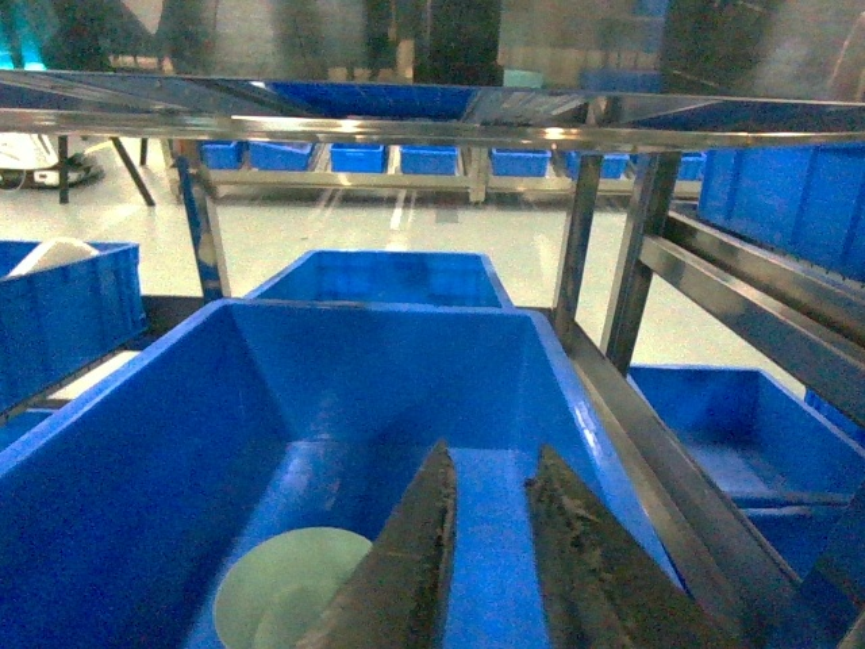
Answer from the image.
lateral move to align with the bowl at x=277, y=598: left 5.5 in
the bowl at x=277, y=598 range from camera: 16.4 in
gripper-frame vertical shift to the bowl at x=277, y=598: down 12.5 in
